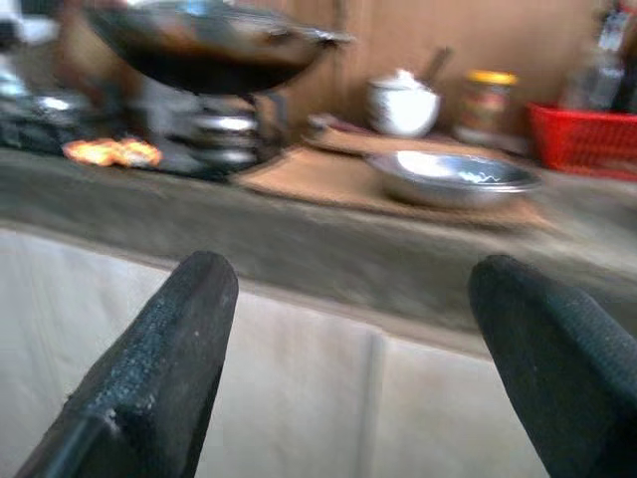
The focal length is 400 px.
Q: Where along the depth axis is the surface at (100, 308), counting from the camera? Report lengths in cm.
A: 53.0 centimetres
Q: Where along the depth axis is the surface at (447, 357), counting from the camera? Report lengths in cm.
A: 35.2 centimetres
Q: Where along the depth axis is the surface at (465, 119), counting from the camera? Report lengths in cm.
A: 72.4 centimetres
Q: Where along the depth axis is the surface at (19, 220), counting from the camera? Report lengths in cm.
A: 52.6 centimetres
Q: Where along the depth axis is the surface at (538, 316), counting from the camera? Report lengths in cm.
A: 7.4 centimetres
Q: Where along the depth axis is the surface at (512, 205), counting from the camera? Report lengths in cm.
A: 35.1 centimetres
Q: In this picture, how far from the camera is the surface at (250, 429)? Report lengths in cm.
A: 50.1 centimetres
